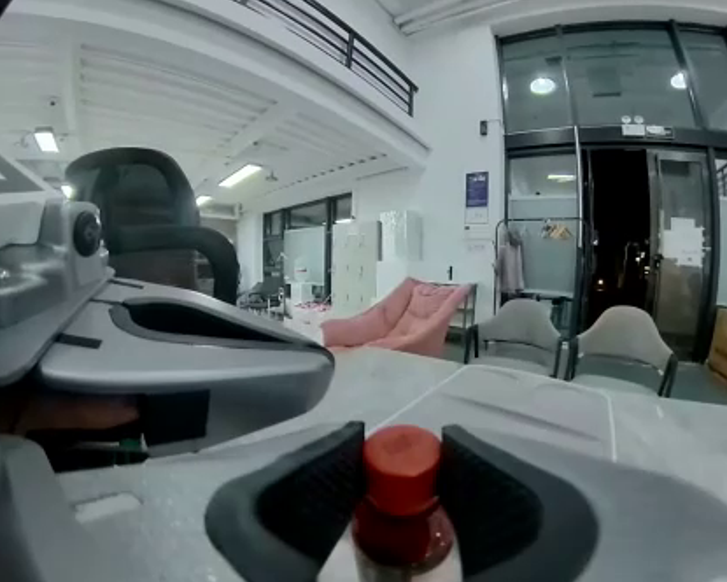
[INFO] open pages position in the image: Not in this picture.
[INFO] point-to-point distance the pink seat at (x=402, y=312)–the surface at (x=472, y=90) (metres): 3.29
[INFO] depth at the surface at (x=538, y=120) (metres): 2.63
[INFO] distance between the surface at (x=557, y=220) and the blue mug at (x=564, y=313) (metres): Not visible.
